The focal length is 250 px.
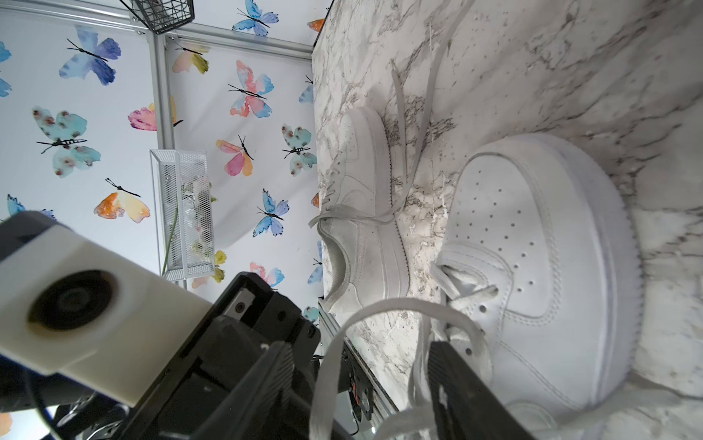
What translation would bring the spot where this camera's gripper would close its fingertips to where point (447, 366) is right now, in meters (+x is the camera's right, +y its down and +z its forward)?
(0.030, -0.006, -0.016)

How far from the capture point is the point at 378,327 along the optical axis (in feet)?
1.410

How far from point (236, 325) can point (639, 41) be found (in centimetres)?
24.3

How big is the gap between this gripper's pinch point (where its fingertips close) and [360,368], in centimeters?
47.6

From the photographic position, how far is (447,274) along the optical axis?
0.166 metres

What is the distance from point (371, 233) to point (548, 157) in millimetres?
212

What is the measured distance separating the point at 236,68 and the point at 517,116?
0.765 metres

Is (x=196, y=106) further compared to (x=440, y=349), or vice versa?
(x=196, y=106)

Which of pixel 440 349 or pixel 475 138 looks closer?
pixel 440 349

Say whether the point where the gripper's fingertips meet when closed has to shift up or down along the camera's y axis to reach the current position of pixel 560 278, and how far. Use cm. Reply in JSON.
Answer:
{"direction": "up", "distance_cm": 2.1}

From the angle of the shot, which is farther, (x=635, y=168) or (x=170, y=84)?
(x=170, y=84)

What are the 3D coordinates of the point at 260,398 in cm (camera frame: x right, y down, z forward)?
(-2.6, 4.7, 6.8)

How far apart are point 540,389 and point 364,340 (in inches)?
15.44

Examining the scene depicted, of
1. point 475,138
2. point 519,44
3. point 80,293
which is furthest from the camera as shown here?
point 475,138

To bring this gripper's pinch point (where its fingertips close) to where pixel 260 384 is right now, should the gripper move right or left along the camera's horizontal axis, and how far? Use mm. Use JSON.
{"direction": "left", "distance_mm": 27}

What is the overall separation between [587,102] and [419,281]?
0.223 metres

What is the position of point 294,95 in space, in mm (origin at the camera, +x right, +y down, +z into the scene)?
(-182, -357, 768)

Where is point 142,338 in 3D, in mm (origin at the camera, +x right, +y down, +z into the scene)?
(-90, 48, 105)

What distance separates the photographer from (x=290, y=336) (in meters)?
0.149

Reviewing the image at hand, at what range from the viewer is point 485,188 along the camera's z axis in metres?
0.153

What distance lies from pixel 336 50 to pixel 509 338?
576 millimetres

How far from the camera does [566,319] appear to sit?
0.419 feet

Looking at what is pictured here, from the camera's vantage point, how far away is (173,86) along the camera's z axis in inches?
25.67

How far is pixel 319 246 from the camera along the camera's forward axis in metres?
0.830

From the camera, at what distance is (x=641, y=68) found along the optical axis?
126 millimetres

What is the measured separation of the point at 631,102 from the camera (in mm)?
130

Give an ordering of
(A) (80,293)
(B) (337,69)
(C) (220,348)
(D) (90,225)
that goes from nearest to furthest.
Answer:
(A) (80,293) → (C) (220,348) → (B) (337,69) → (D) (90,225)
